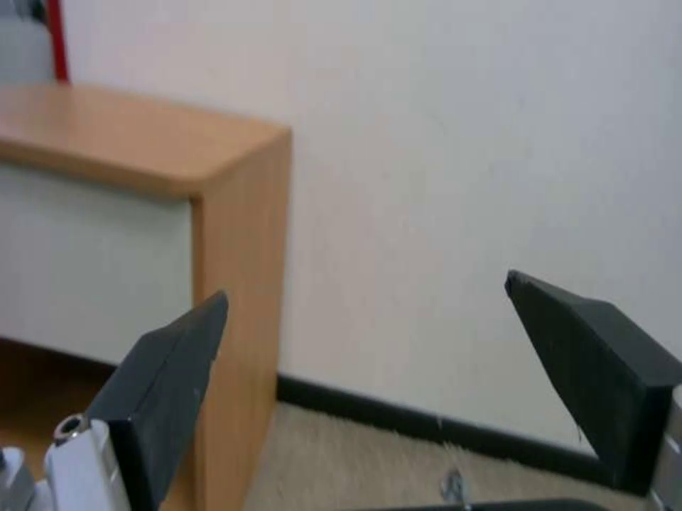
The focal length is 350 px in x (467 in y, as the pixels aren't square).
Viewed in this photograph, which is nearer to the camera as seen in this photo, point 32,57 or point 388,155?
point 388,155

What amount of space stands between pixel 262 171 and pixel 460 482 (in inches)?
23.68

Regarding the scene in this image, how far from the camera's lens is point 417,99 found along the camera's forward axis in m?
0.605

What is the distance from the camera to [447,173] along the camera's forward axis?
2.090 ft

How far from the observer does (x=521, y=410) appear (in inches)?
30.54

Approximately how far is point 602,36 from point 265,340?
673 millimetres

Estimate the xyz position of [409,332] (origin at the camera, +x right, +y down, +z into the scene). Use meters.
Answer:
(0.147, 0.124, 0.740)

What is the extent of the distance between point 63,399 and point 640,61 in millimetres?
1060

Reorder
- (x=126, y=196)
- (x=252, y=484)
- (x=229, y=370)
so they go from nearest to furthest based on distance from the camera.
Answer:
(x=126, y=196)
(x=229, y=370)
(x=252, y=484)

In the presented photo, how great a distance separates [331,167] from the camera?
25.66 inches

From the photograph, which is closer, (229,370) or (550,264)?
(229,370)

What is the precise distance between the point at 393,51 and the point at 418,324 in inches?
15.95

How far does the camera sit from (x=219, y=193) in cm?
34.9

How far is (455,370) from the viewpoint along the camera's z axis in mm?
758

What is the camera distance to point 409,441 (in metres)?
0.749

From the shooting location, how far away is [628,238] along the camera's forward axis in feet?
2.111

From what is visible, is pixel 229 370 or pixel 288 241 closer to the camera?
pixel 229 370

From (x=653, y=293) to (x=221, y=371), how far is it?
0.804 meters

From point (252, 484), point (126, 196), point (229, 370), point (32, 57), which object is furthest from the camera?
point (32, 57)

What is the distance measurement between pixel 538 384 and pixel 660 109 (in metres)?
0.447

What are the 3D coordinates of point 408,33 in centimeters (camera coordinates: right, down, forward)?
(11.2, -27.8, 57.6)

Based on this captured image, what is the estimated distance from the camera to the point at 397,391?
0.780 metres

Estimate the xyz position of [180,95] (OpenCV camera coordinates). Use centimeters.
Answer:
(-29.9, -22.3, 64.0)
